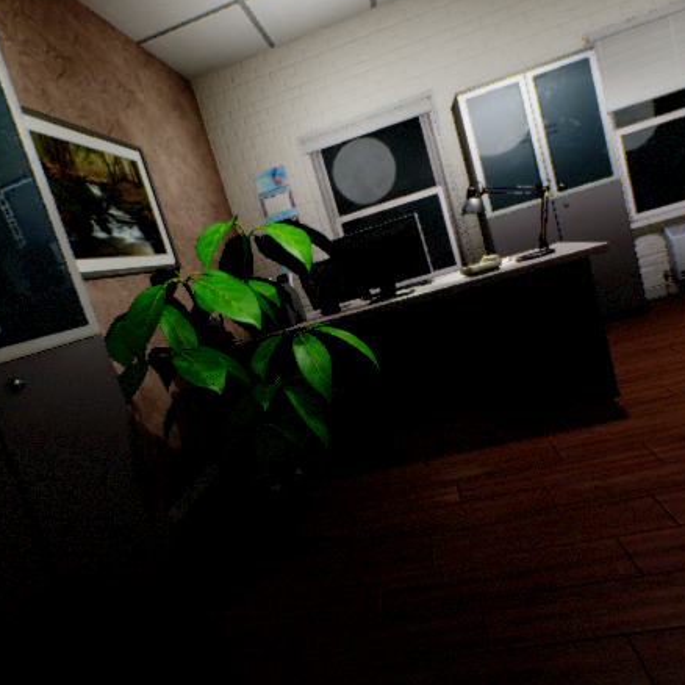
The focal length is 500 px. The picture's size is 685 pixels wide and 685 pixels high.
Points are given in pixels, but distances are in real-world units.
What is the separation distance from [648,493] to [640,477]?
0.40 ft

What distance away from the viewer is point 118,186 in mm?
3130

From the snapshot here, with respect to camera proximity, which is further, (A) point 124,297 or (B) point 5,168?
(A) point 124,297

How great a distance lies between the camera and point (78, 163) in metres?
2.79

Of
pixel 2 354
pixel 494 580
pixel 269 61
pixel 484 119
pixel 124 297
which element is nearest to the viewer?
pixel 2 354

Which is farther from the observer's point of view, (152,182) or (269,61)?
(269,61)

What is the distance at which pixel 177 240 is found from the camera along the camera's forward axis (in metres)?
3.77

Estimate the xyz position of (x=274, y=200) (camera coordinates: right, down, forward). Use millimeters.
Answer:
(-699, -1440, 5040)

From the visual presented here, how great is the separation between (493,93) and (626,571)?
3765 mm

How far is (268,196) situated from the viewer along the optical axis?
5046mm

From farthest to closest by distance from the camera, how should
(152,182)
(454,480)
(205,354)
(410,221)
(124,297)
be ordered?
(152,182), (124,297), (410,221), (454,480), (205,354)

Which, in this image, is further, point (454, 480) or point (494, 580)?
point (454, 480)

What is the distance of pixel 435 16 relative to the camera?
4540 millimetres

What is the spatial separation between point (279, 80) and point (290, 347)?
3.23m

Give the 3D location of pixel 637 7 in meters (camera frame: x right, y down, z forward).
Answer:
(2.53, -2.89, 4.33)

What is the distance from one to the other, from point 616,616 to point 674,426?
4.16 ft

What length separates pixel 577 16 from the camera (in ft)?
14.4

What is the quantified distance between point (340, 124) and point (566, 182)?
6.93 feet

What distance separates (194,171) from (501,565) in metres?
4.01

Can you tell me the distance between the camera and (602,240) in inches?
166

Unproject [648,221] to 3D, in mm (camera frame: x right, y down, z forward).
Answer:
(2742, -1095, 4556)

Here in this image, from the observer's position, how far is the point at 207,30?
13.4ft

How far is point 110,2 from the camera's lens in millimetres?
3358
